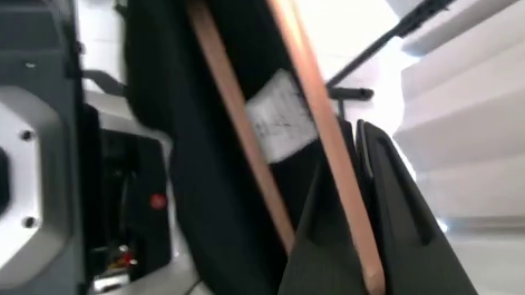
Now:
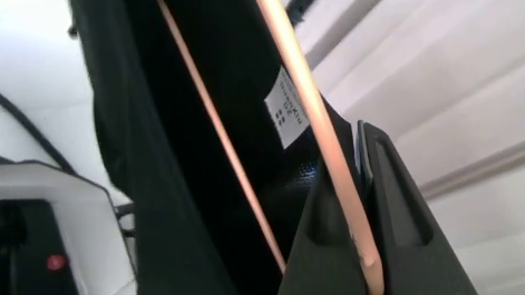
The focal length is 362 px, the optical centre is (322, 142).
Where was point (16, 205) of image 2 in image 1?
[134, 139]
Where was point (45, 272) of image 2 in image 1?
[147, 207]
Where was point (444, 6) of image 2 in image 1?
out of view
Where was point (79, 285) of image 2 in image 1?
[173, 227]
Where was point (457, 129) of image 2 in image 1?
out of view
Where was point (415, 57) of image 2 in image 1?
out of view
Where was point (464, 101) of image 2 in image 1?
out of view
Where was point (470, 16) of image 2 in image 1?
out of view
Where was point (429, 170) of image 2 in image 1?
out of view
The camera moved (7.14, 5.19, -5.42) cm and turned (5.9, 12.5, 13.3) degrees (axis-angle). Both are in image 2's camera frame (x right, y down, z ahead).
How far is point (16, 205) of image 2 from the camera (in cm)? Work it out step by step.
In image 1: (134, 139)
Lens distortion: too large to triangulate
Depth ~ 70.8 cm
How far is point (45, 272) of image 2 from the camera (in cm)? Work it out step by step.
In image 1: (147, 207)
Lens distortion: too large to triangulate
Depth ~ 68.3 cm
